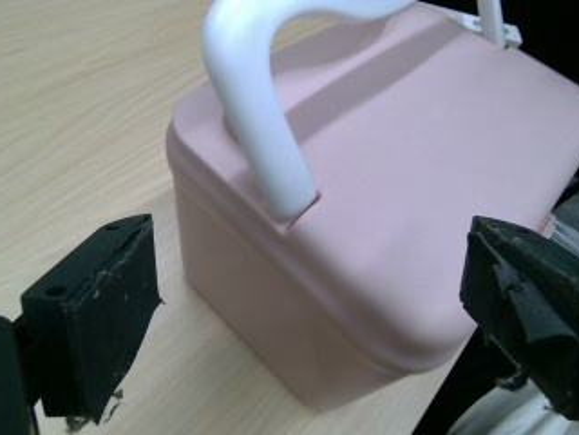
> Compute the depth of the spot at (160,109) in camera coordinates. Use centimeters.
It's 37.5 centimeters away.
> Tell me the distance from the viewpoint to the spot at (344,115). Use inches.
Around 7.1 inches.
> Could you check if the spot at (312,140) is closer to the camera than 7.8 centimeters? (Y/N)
N
